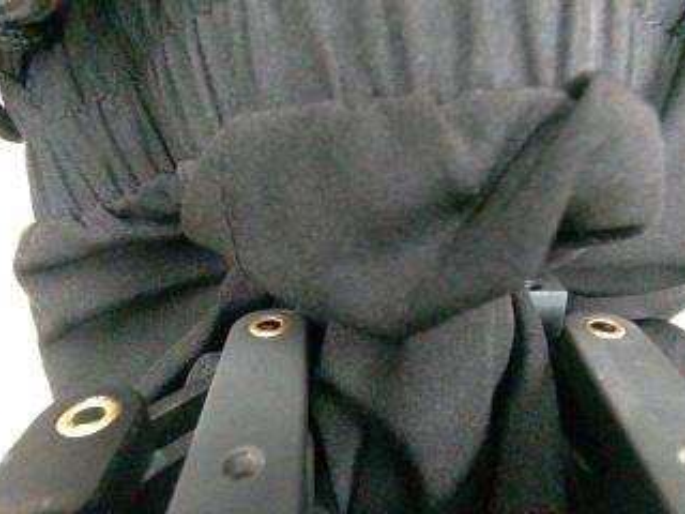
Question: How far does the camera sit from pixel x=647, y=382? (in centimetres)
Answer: 5.7 centimeters

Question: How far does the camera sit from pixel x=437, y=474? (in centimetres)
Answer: 6.3 centimeters

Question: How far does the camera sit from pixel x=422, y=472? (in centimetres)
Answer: 6.3 centimeters

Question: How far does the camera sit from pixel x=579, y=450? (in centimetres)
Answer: 6.2 centimeters

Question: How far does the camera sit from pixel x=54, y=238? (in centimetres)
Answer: 10.9 centimeters

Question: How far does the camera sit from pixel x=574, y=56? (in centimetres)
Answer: 7.5 centimeters

